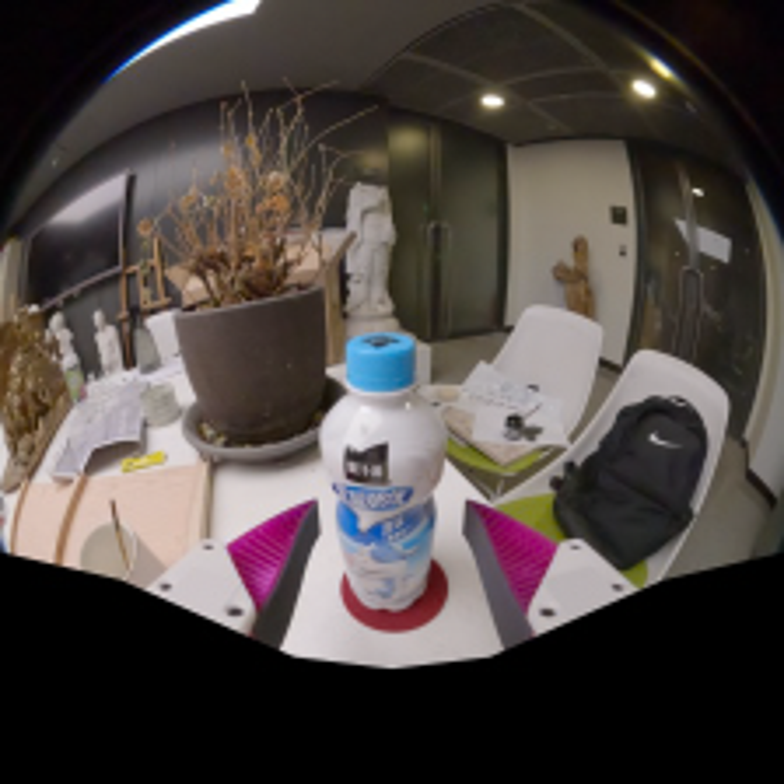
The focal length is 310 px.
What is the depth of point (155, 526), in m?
0.241
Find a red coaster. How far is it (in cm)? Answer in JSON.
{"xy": [428, 607], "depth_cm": 19.8}
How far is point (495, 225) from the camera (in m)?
3.274
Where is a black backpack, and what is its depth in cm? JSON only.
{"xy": [628, 498], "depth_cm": 48.1}
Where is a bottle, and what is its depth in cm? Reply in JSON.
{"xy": [383, 446], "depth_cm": 11.6}
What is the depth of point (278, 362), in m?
0.347
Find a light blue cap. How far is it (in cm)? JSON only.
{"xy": [376, 362], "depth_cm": 10.7}
